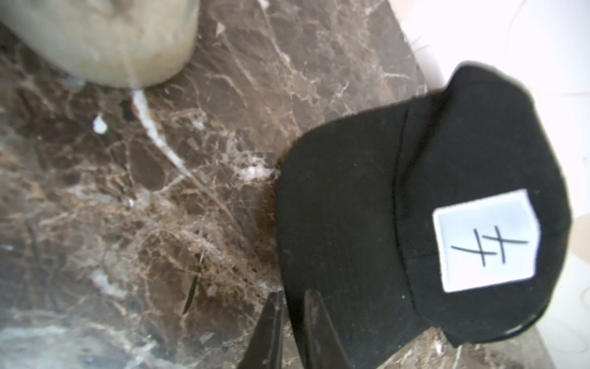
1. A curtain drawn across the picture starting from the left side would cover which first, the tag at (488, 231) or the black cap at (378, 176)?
the black cap
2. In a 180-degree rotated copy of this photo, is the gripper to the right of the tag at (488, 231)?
yes
